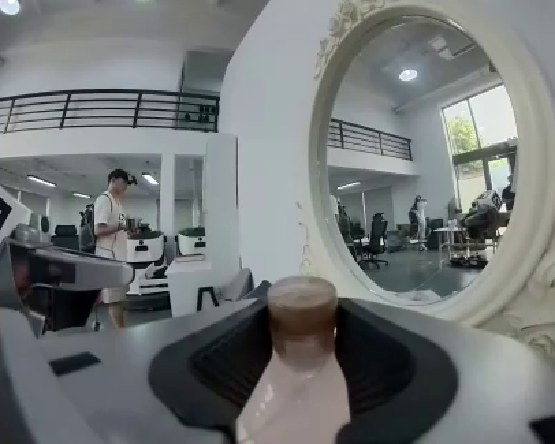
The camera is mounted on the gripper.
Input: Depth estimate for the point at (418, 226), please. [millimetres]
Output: 298 millimetres.
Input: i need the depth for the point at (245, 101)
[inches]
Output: 55.6 inches.
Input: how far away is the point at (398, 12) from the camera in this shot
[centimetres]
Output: 20.9 centimetres.
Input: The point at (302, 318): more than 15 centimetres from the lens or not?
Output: No.
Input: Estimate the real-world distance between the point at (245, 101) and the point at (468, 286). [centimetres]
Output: 165.2 centimetres.
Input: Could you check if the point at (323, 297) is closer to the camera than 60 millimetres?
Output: No.
